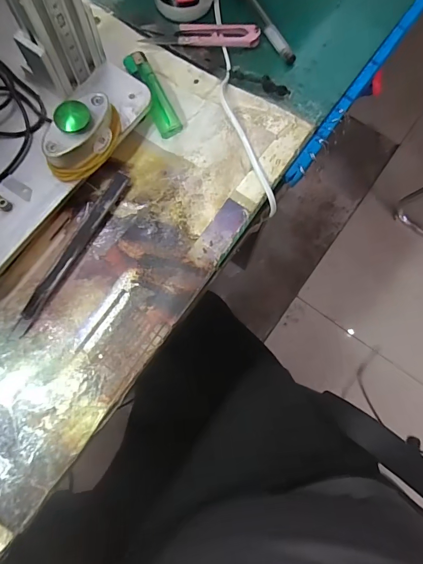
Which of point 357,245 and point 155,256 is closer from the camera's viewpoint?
point 155,256

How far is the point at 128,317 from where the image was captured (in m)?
0.26

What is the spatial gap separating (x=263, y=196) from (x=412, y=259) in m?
0.90

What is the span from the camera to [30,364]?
0.25 m

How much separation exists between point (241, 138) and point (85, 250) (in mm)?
147

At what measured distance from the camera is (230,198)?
27.7 centimetres

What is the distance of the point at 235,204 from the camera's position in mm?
277

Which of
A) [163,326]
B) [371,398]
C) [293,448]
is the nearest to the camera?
[163,326]

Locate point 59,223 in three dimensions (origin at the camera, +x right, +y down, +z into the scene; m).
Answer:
(-0.113, -0.044, 0.273)

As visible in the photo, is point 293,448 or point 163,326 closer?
point 163,326

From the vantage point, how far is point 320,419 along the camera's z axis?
429mm

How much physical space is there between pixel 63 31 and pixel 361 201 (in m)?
1.01

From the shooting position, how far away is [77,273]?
0.888ft

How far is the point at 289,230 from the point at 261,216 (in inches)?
32.24

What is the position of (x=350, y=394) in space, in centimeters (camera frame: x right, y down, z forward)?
(30.7, 24.9, 81.0)

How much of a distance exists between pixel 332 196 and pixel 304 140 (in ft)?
2.88

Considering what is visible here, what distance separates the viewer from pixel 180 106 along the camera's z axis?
30.2 cm

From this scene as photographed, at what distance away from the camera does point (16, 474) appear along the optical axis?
0.774 ft

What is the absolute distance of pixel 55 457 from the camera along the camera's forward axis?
0.785 feet

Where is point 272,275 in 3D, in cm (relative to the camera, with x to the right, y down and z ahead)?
(17.1, -1.8, 102.9)

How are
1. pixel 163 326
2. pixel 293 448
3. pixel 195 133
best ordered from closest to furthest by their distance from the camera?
pixel 163 326 < pixel 195 133 < pixel 293 448

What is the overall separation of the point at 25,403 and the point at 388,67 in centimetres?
128.3

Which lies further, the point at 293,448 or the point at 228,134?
the point at 293,448
